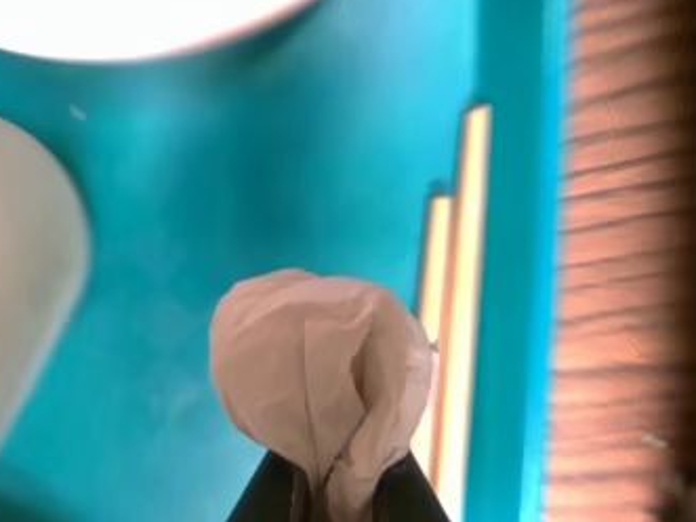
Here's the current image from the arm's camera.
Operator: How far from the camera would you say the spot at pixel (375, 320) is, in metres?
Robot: Maybe 0.092 metres.
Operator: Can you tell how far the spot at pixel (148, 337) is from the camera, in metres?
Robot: The depth is 0.163 metres.
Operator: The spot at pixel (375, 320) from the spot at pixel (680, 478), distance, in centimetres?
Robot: Somewhere around 13.9 centimetres.
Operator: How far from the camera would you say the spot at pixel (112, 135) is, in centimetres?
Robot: The depth is 14.9 centimetres.
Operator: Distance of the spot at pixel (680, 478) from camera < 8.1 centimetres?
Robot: no
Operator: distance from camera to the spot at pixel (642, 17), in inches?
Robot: Roughly 6.0 inches from the viewpoint.
